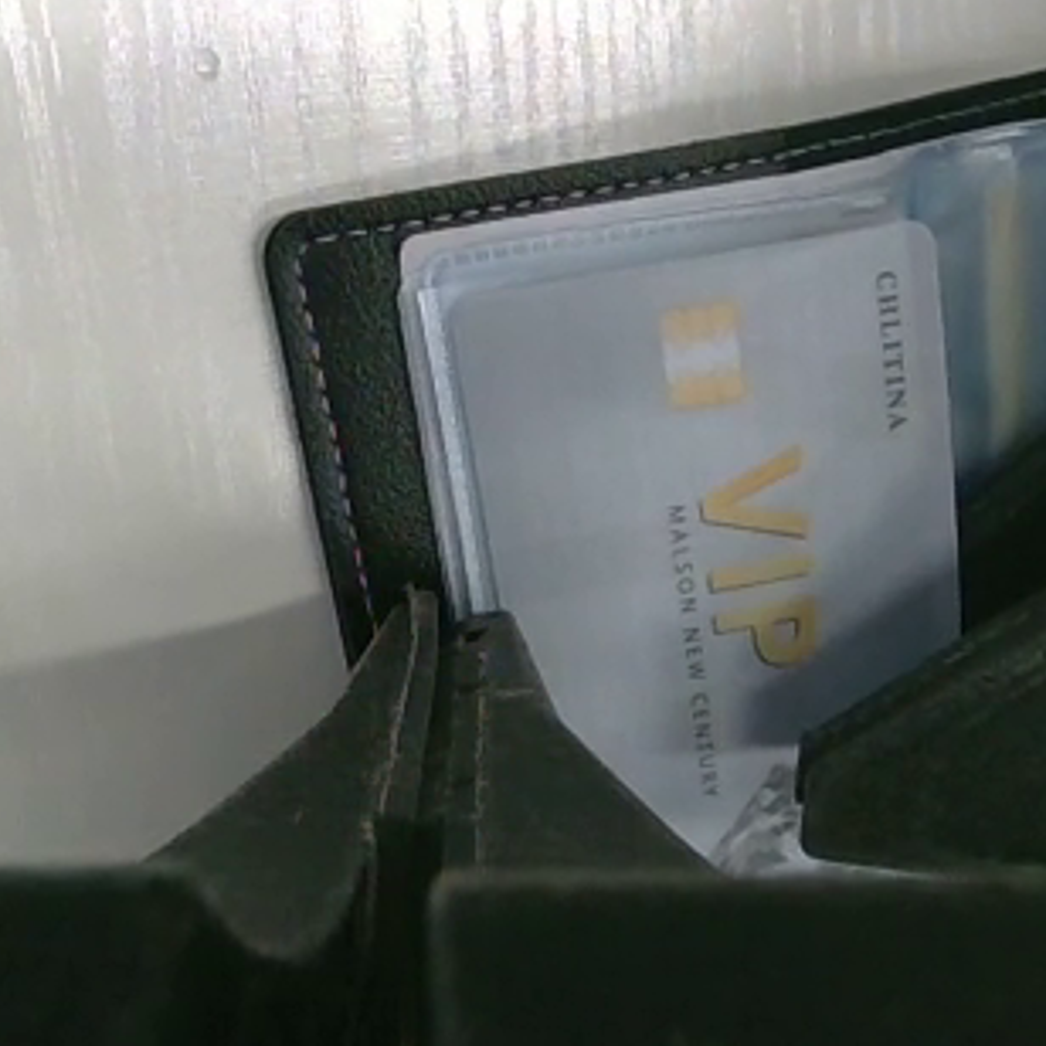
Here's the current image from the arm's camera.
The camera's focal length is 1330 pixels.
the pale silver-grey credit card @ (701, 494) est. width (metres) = 0.06
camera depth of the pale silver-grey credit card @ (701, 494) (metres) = 0.15
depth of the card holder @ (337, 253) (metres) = 0.14
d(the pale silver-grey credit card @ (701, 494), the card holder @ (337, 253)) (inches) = 2
